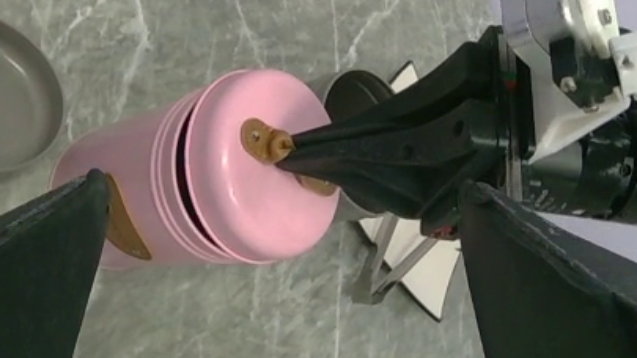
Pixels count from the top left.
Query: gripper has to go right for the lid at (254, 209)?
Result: nope
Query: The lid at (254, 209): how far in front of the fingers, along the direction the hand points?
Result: It's 3.2 inches.
